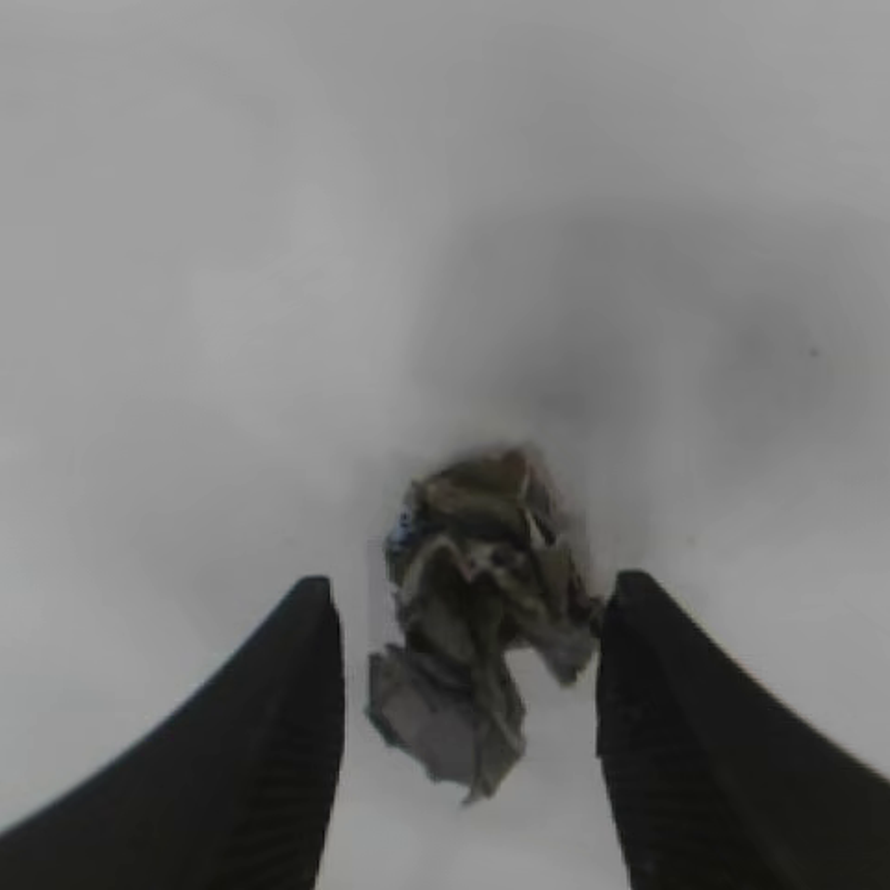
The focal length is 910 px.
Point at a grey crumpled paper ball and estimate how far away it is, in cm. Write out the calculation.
Location: (471, 633)
Opposite edges: (467, 788), (507, 451)
Apparent size = sqrt((507 - 467)^2 + (788 - 451)^2) = 339 px
Physical size ≈ 4.4 cm
Depth = focal length * physical size / apparent size = 910 * 4.4 / 339 = 11.8 cm
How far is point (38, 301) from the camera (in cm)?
12.6
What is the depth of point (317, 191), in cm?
11.9
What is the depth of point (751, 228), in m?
0.119
